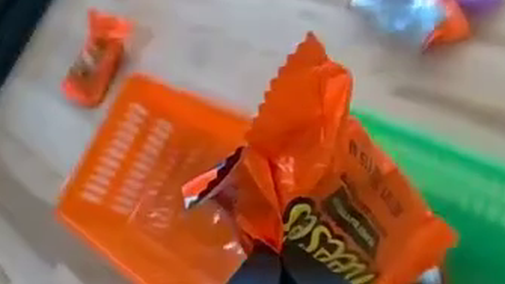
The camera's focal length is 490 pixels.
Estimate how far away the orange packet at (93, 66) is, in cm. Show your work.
Physical size ~ 8.3 cm
Opposite edges: (80, 103), (113, 15)
Size in pixels = sqrt((113 - 80)**2 + (103 - 15)**2) = 94 px
Distance = focal length * physical size / size in pixels = 490 * 8.3 / 94 = 43.3 cm
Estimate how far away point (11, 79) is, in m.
0.523
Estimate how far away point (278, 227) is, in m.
0.104
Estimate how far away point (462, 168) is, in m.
0.217
